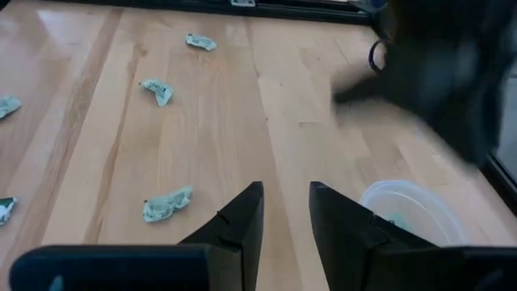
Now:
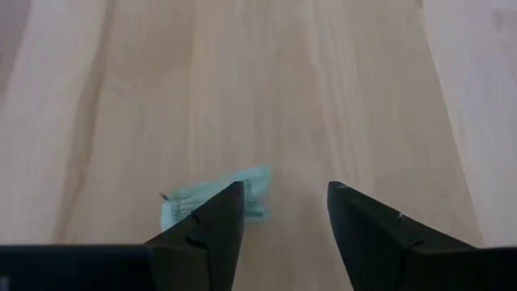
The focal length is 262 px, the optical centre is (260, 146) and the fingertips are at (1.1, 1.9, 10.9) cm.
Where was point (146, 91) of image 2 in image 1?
[138, 158]
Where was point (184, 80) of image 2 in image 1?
[156, 152]
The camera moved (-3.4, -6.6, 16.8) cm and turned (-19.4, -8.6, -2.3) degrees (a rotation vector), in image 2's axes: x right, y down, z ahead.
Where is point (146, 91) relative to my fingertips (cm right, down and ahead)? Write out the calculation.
Match in image 1: (138, 158)
Lens distortion: small
Without the rotation = (138, 158) rotated by (19.4, 8.6, 2.3) degrees = (180, 65)
Parallax in x = 180 − 146 = 34 px
Pixels from centre = 180 − 260 = -80 px
Depth = (focal length × move right − pixels from centre × move ahead) / parallax = (262 × (-3.4) − (-80) × 16.8) / 34 = (-890.8 − (-1344)) / 34 = 453.2 / 34 = 13.3 cm
Right of the camera = (x − centre x) × depth / focal length = (146 − 260) × 13.3 / 262 = -5.8 cm
Down from the camera = (y − centre y) × depth / focal length = (91 − 146) × 13.3 / 262 = -2.8 cm
From the fingertips = (right, down, depth) − fingertips = (-5.8, -2.8, 13.3) − (1.1, 1.9, 10.9) = (-6.9, -4.7, 2.4) cm
Is that point where the fingertips would close? no
